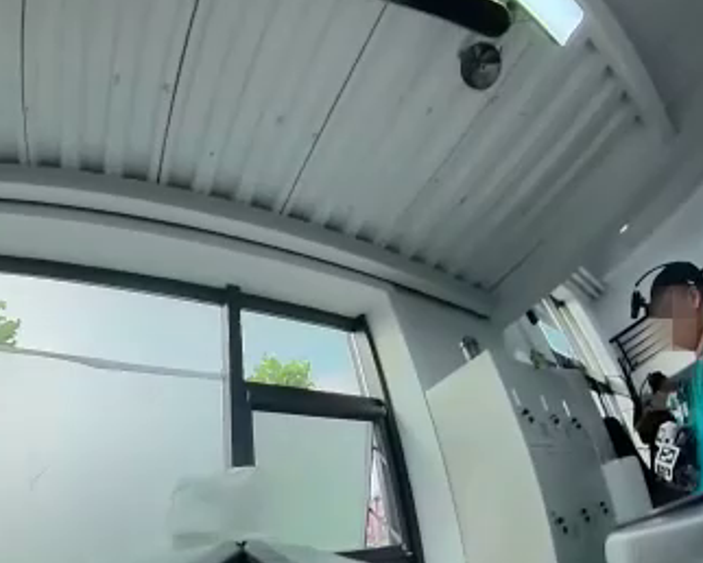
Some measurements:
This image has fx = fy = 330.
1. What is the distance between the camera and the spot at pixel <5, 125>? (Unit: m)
It's 1.079 m away.
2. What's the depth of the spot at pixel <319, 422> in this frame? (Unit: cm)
Roughly 167.6 cm from the viewpoint.
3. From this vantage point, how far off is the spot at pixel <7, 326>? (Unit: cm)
It's 101.6 cm away.
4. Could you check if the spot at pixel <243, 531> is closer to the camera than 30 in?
Yes
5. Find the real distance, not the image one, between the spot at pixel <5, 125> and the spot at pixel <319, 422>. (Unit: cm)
Looks like 228.1 cm.
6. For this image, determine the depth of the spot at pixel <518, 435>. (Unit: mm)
Maybe 1275 mm.
